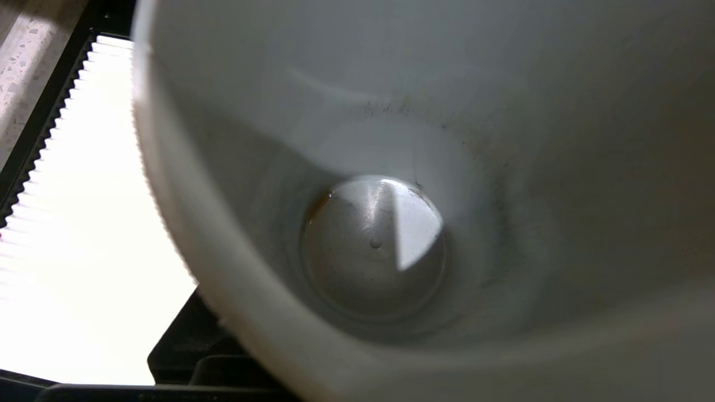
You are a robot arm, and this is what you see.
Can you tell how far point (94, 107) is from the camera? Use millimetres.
167

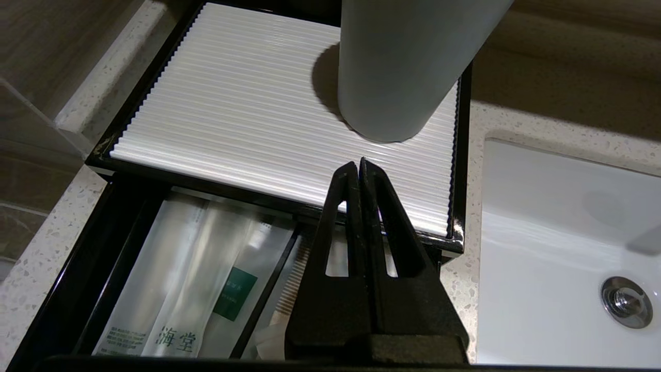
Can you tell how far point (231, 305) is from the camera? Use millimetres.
204

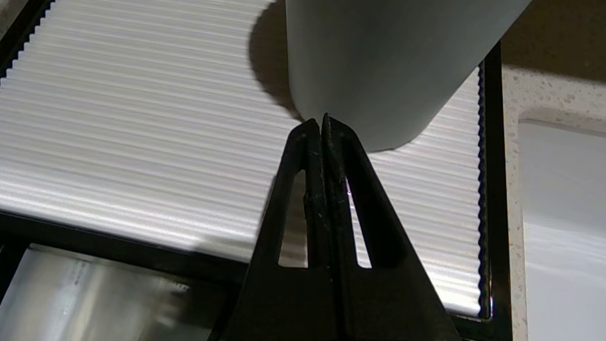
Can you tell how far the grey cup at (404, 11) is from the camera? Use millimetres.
106

